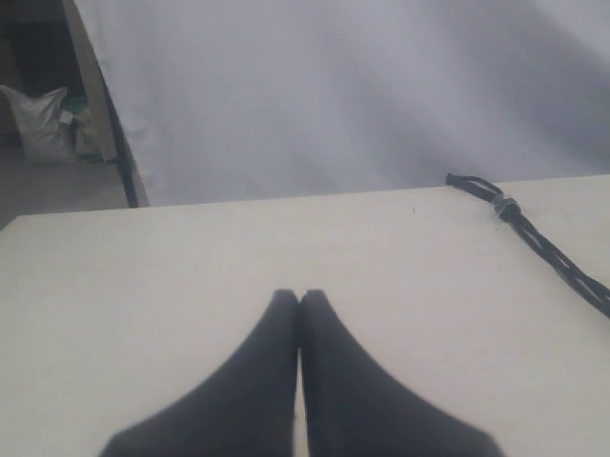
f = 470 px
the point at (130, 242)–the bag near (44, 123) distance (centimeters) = 157
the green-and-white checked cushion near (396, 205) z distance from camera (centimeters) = Not in the image.
